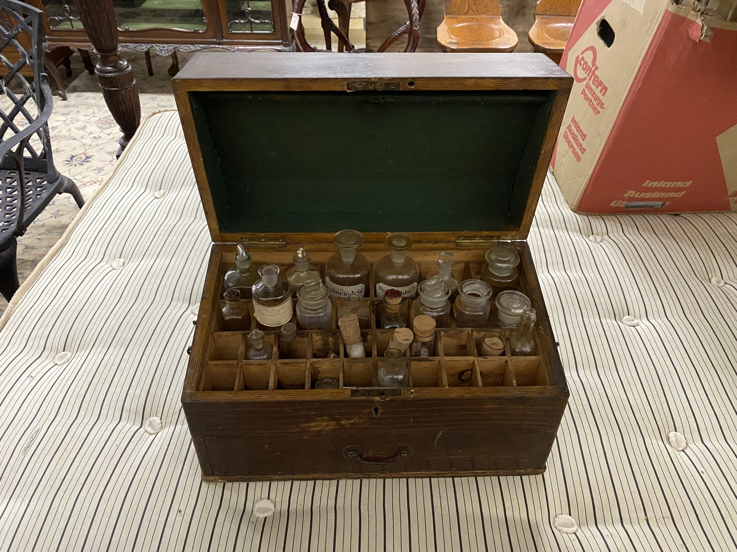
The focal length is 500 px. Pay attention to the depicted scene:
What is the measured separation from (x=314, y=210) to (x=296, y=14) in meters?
1.35

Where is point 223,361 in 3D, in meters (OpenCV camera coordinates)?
(-0.24, 0.14, 0.83)

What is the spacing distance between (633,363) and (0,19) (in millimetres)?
3163

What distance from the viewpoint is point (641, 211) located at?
1517 mm

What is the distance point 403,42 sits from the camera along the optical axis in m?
3.55

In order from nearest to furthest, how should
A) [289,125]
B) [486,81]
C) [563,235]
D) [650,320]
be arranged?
[486,81] < [289,125] < [650,320] < [563,235]

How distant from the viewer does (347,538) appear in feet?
2.75

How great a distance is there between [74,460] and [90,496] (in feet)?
0.28

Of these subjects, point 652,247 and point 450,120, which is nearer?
point 450,120

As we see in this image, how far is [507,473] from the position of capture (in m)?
0.91

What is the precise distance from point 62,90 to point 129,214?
2.01m

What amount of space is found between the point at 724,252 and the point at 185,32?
270cm

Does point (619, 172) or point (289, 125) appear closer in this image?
point (289, 125)

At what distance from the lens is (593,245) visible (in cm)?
141

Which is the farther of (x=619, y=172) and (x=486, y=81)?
(x=619, y=172)

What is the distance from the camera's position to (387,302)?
0.86 m

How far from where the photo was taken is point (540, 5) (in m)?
2.70

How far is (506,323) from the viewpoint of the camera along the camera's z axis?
0.91 meters

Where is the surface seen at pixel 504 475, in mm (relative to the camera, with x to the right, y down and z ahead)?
(251, 368, 913)

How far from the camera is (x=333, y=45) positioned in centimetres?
332

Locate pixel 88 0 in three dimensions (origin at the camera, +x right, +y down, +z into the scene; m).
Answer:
(-0.83, -0.82, 1.47)

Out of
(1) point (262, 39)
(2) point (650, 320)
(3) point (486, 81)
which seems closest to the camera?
(3) point (486, 81)

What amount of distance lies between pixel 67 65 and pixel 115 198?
228cm
